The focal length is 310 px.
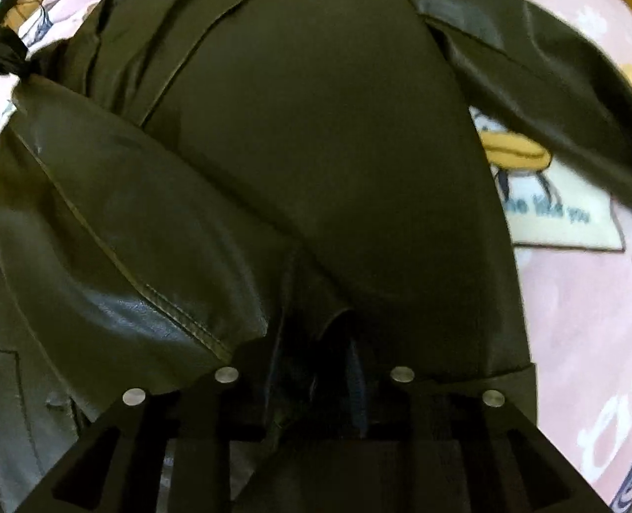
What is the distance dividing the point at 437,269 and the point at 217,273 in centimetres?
8.5

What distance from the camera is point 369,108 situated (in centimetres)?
12.1

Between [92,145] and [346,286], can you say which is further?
[92,145]

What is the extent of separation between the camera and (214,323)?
114 millimetres

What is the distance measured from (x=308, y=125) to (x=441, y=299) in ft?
0.298

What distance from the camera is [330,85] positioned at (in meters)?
0.125

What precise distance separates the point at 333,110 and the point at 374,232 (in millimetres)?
57

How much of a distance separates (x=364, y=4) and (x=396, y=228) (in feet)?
0.406

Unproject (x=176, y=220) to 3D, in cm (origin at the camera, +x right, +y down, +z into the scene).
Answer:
(-6.0, -1.5, 12.4)

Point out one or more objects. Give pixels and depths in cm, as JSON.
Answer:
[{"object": "black leather jacket", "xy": [323, 121], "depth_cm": 12.5}]

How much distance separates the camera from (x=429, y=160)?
0.374 feet

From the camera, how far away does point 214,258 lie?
0.390 feet

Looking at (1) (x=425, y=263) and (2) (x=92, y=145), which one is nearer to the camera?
(1) (x=425, y=263)

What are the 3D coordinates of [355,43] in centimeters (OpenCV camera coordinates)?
(2.0, -10.3, 12.4)

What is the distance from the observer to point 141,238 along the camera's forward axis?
4.95 inches

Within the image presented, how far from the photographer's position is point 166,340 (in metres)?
0.119

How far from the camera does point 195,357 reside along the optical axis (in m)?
0.114
